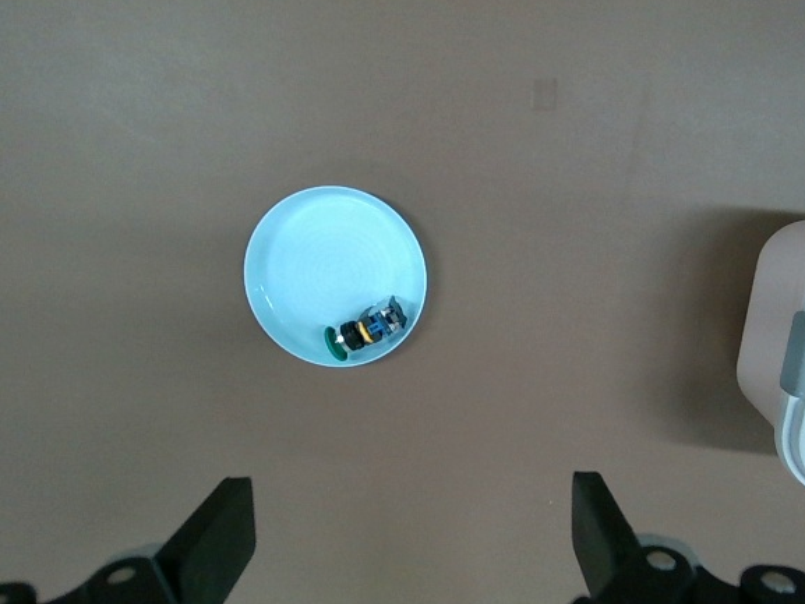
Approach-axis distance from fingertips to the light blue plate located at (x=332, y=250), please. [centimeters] 39.5
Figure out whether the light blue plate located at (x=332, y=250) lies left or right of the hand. left
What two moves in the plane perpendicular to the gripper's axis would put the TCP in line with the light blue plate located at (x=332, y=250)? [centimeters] left: 11.1 and up: 5.9
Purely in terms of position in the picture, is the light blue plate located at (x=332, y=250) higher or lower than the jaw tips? higher
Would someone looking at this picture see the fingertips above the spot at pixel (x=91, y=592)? yes
